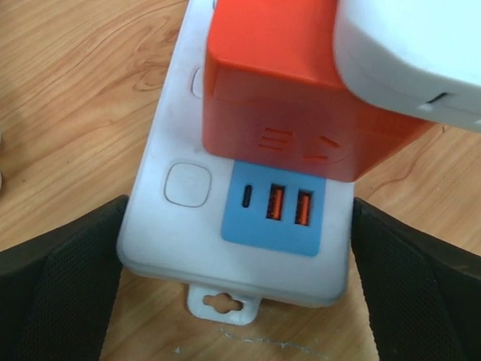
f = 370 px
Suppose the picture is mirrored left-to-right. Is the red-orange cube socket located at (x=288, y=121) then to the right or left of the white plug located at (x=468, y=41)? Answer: Right
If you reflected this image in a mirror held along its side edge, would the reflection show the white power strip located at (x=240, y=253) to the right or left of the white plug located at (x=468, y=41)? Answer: Right
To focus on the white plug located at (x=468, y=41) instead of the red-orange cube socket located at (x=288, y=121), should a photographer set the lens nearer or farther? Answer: Nearer
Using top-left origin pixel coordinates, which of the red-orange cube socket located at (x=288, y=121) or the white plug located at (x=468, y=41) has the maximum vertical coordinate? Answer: The red-orange cube socket
